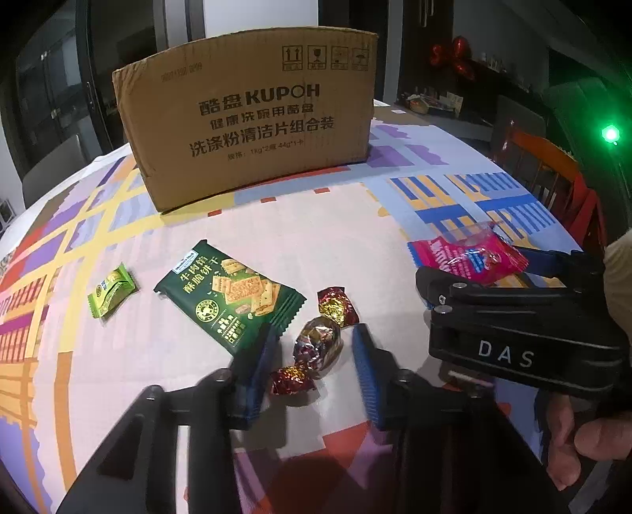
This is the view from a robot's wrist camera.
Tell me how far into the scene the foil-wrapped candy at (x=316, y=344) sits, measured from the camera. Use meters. 0.106 m
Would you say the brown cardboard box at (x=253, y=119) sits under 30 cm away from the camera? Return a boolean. true
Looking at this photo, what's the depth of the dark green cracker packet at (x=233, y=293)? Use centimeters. 13.5 cm
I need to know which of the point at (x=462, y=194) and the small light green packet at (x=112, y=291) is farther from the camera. the point at (x=462, y=194)
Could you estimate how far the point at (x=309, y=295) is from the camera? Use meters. 0.146 m
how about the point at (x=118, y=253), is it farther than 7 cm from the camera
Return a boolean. true
